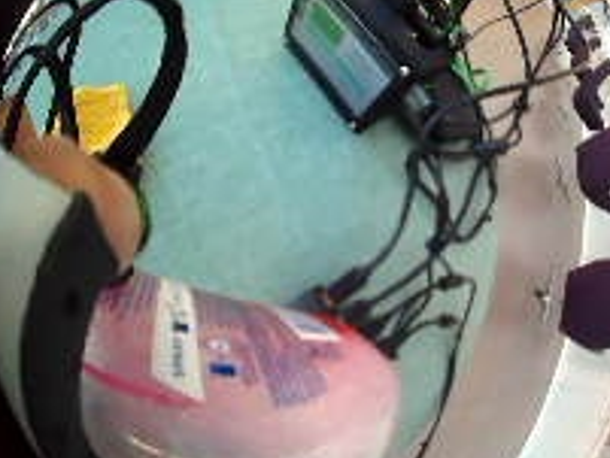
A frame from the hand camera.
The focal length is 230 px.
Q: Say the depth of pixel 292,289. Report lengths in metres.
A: 0.187 metres.
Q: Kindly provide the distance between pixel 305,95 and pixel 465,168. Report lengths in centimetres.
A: 20.2 centimetres.
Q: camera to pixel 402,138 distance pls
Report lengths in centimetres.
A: 21.1 centimetres.
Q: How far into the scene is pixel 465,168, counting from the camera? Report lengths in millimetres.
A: 225 millimetres.
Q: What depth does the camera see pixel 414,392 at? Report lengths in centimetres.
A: 20.3 centimetres.
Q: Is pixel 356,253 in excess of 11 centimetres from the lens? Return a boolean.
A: True
